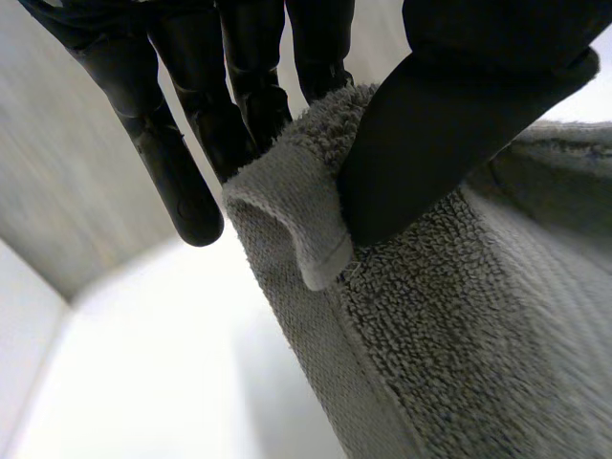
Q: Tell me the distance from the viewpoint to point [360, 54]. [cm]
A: Point [360, 54] sits about 60.4 cm away.
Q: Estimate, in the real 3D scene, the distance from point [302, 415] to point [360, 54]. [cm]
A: That's roughly 54.6 cm.
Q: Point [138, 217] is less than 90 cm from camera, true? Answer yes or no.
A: yes
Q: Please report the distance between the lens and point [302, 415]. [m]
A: Approximately 0.265 m.
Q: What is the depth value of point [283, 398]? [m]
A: Its depth is about 0.284 m.
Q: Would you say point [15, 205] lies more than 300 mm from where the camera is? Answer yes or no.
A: yes
